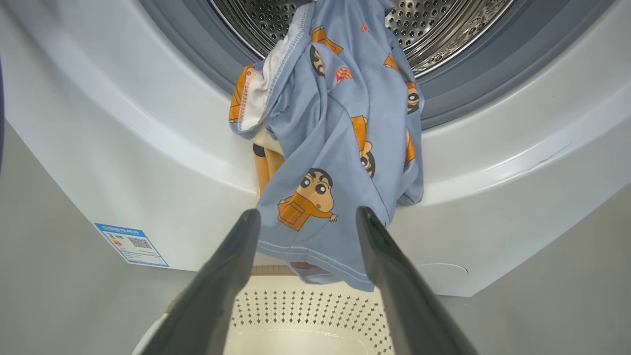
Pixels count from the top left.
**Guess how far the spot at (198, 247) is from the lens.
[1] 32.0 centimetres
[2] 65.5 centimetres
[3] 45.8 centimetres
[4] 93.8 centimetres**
1

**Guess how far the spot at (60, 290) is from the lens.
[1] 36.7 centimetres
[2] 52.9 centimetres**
1

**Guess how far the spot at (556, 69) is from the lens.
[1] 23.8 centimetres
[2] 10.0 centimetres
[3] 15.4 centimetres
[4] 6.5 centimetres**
3

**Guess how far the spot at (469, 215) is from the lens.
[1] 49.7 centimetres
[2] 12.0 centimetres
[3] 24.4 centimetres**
3

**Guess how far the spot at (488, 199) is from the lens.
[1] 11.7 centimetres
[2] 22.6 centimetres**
2

